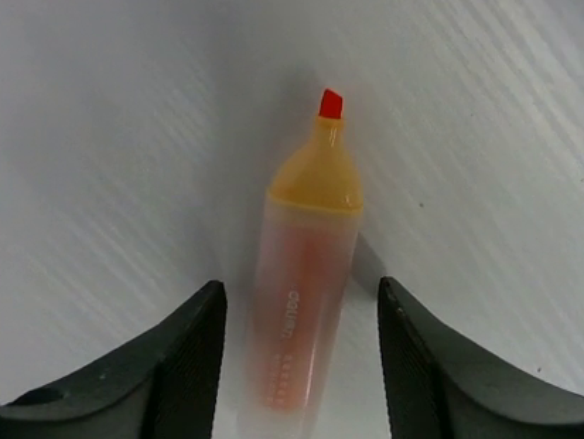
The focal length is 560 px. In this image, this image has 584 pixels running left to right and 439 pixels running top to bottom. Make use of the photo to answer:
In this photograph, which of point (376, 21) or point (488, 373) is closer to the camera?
point (488, 373)

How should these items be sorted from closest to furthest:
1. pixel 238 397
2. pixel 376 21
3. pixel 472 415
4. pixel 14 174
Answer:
1. pixel 472 415
2. pixel 376 21
3. pixel 14 174
4. pixel 238 397

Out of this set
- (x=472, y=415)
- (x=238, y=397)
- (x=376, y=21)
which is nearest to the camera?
(x=472, y=415)

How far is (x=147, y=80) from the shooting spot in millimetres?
133

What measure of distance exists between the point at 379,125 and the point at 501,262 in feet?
0.163

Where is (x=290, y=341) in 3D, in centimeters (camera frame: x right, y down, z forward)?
(0.0, 3.3, 14.8)

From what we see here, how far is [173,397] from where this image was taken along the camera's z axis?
0.092 m

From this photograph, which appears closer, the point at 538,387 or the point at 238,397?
the point at 538,387

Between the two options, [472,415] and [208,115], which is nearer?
[472,415]

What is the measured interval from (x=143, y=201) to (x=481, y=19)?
3.67 inches

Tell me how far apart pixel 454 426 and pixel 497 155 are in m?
0.082

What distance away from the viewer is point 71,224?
0.489 feet

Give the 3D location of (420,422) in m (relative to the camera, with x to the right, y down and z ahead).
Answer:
(0.021, 0.034, 0.091)

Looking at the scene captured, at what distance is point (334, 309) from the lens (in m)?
0.147

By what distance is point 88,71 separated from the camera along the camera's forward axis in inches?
5.25

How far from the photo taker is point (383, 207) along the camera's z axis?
0.141 metres

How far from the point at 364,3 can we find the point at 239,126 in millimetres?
41

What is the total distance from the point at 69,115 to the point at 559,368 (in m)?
0.150

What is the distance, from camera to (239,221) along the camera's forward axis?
14.5cm

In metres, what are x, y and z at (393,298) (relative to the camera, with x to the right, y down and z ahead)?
(0.023, 0.018, 0.124)

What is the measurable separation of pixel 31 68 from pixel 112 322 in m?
0.072

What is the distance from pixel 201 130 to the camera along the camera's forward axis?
0.137 m

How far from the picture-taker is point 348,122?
13.3 cm
